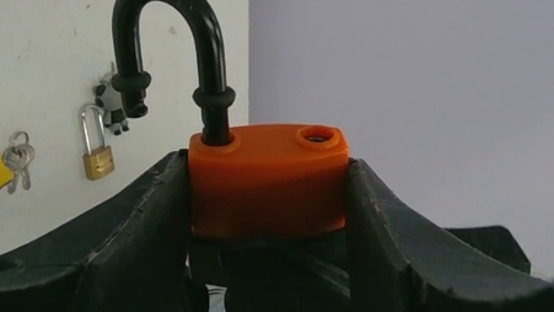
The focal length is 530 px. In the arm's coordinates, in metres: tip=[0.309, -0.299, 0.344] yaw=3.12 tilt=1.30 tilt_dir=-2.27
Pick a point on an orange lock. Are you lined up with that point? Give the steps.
Orange lock: at (268, 179)
Spot straight below the gripper: left of the image
Gap right in the image ≈ -0.015 m (measured in the arm's xy plane; from this camera angle, the point appears right of the landing spot)
Gap up in the image ≈ 0.000 m
Image right, in the arm's axes = (cos(yaw), sin(yaw)) = (cos(3.12), sin(3.12)) = (-1.000, 0.022)
Image up, in the arm's axes = (-sin(yaw), cos(yaw)) = (-0.022, -1.000)
Move = gap right * image right + gap up * image up = -0.015 * (-1.000, 0.022) + 0.000 * (-0.022, -1.000) = (0.015, 0.000) m
Goal = tip + move = (0.309, -0.299) + (0.015, 0.000) = (0.324, -0.299) m
Distance to move = sqrt(0.015^2 + 0.000^2) = 0.015 m
Lined up (within 0.02 m)? 0.015 < 0.02, so yes
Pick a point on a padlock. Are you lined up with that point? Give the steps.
Padlock: at (98, 161)
Spot straight below the gripper: left of the image
Gap right in the image ≈ 0.265 m
Gap up in the image ≈ -0.050 m
Image right, in the arm's axes = (cos(yaw), sin(yaw)) = (cos(3.12), sin(3.12)) = (-1.000, 0.022)
Image up, in the arm's axes = (-sin(yaw), cos(yaw)) = (-0.022, -1.000)
Move = gap right * image right + gap up * image up = 0.265 * (-1.000, 0.022) + (-0.050) * (-0.022, -1.000) = (-0.264, 0.056) m
Goal = tip + move = (0.309, -0.299) + (-0.264, 0.056) = (0.045, -0.243) m
Distance to move = sqrt((-0.264)^2 + 0.056^2) = 0.270 m
Lined up (within 0.02 m)? 0.270 >= 0.02, so no
